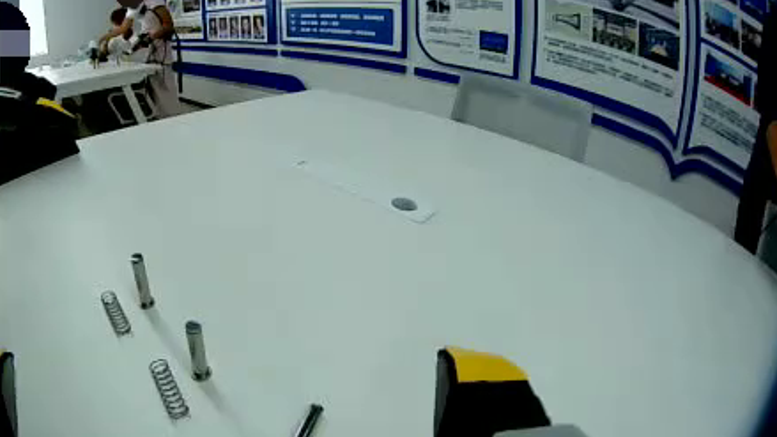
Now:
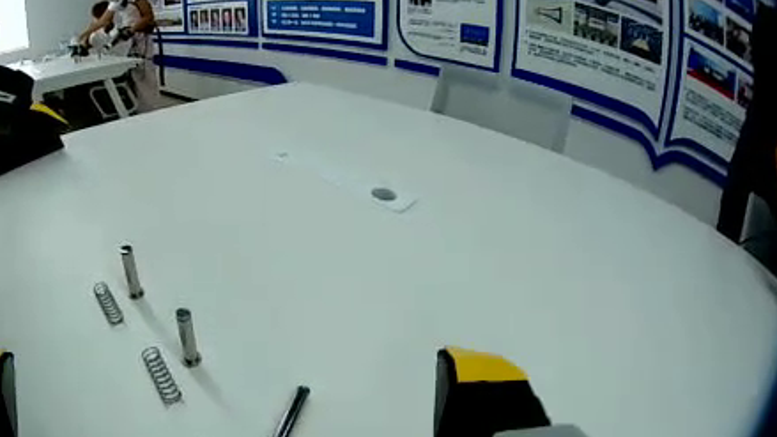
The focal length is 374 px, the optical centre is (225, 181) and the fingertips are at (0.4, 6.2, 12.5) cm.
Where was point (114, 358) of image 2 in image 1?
[121, 368]
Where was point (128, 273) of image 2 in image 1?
[138, 282]
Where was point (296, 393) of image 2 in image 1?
[308, 412]
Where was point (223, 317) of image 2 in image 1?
[235, 329]
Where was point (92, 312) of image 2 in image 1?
[100, 320]
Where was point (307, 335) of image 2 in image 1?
[320, 348]
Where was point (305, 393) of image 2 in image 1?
[318, 411]
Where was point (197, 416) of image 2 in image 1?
[204, 432]
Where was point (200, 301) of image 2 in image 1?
[211, 313]
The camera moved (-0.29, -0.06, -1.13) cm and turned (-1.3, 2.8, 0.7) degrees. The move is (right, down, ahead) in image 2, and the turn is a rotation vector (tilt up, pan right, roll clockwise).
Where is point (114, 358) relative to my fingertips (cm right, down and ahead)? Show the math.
Same point in image 1: (121, 368)
Lens distortion: too large to triangulate
Estimated depth ≈ 28.6 cm
Right of the camera ≈ -9.6 cm
Down from the camera ≈ 15.2 cm
From the fingertips = (right, down, depth) − fingertips = (-9.6, 15.2, 28.6) − (0.4, 6.2, 12.5) = (-10.0, 9.0, 16.1) cm
Between the fingers? no
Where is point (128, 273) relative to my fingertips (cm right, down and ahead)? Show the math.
Same point in image 1: (138, 282)
Lens distortion: small
Without the rotation = (138, 282) rotated by (1.3, -2.8, -0.7) degrees = (120, 275)
Parallax in x = 120 − 128 = -8 px, too small to triangulate
Estimated depth ≈ 34.6 cm
Right of the camera ≈ -9.4 cm
Down from the camera ≈ 8.9 cm
From the fingertips = (right, down, depth) − fingertips = (-9.4, 8.9, 34.6) − (0.4, 6.2, 12.5) = (-9.8, 2.7, 22.1) cm
Between the fingers? no
